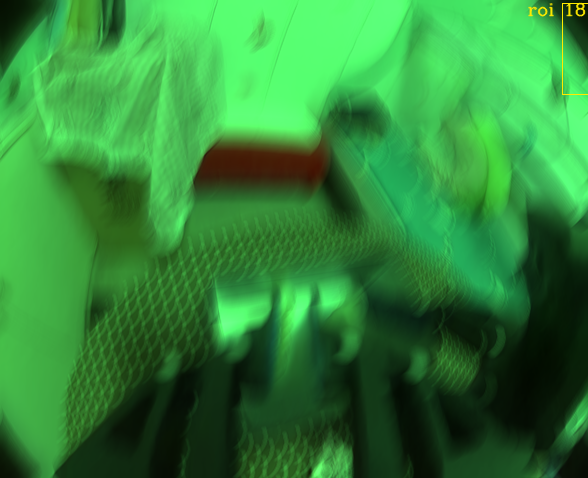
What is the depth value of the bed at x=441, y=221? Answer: 931 millimeters, roughly.
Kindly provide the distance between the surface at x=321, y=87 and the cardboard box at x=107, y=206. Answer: Best guess: 1289 millimeters.
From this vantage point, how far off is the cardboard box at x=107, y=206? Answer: 603 millimeters, roughly.
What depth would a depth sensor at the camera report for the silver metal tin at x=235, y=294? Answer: 149 millimeters, roughly.
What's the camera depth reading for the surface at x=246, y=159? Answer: Roughly 1066 millimeters.
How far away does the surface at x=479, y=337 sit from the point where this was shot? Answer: Its depth is about 91 millimeters.
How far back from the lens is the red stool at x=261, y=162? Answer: Depth: 1107 millimeters.
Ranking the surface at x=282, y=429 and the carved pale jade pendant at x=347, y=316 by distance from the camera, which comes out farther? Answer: The carved pale jade pendant at x=347, y=316 is the farther one.
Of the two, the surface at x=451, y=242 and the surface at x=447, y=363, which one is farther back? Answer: My answer is the surface at x=451, y=242.
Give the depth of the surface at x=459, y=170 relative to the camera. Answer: 1020 millimeters, roughly.
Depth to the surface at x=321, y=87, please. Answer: It's 1135 millimeters away.
